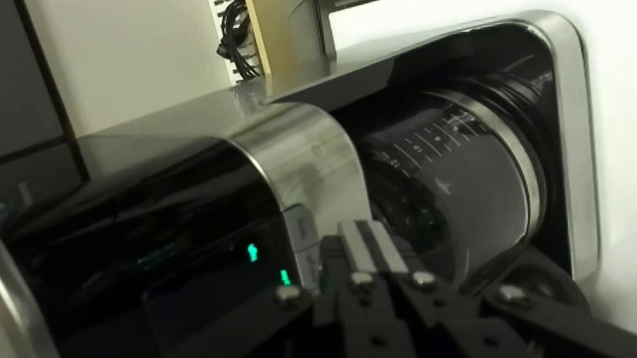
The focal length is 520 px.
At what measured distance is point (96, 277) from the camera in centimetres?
14.3

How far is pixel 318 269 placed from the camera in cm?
19.2

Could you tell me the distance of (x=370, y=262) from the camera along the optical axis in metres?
0.143

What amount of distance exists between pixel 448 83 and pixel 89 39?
0.373m

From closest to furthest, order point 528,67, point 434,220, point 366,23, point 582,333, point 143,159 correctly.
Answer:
point 582,333 → point 143,159 → point 434,220 → point 528,67 → point 366,23

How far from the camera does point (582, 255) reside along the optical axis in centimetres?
36.5

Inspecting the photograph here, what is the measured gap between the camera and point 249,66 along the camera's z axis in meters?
0.587

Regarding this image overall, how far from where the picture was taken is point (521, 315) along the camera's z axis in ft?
0.389

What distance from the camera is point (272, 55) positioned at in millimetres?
581

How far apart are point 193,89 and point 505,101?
1.236 feet

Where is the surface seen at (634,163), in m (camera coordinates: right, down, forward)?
(0.205, -0.009, 0.360)

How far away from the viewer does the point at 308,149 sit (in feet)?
0.652

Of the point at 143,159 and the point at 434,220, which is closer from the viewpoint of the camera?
the point at 143,159

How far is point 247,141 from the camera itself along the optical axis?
19.2 cm

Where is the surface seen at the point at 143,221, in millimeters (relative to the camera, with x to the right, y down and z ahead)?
(-54, 13, 156)

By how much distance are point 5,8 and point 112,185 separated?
1.351ft

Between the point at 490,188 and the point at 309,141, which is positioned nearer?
the point at 309,141

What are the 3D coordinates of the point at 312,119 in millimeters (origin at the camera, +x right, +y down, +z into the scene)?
(-3, -24, 211)

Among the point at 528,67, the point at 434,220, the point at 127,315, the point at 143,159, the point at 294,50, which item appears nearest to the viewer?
the point at 127,315

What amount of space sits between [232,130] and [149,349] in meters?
0.088

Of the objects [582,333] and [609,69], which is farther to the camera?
[609,69]

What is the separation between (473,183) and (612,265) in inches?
6.11

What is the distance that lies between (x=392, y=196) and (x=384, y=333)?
0.640 feet
